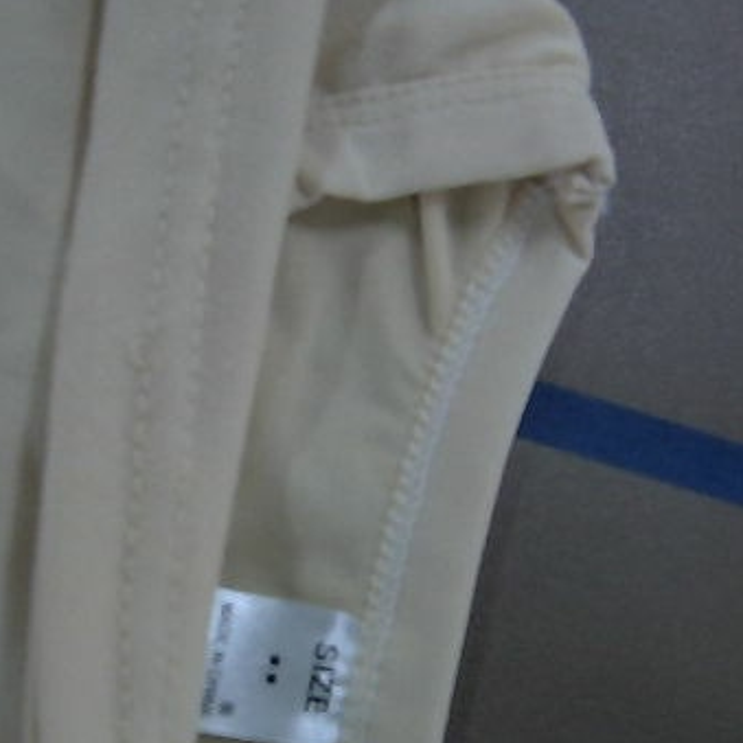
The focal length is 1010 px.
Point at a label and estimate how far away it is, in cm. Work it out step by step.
Position in the image: (279, 652)
Edges: (207, 659), (347, 685)
Size in the image = √((347 − 207)² + (685 − 659)²) = 142 px
True size ≈ 2.1 cm
Distance = focal length × true size / size in the image = 1010 × 2.1 / 142 = 14.9 cm
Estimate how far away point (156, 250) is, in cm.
14.7
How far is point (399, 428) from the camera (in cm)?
15.4
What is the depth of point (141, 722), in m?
0.140
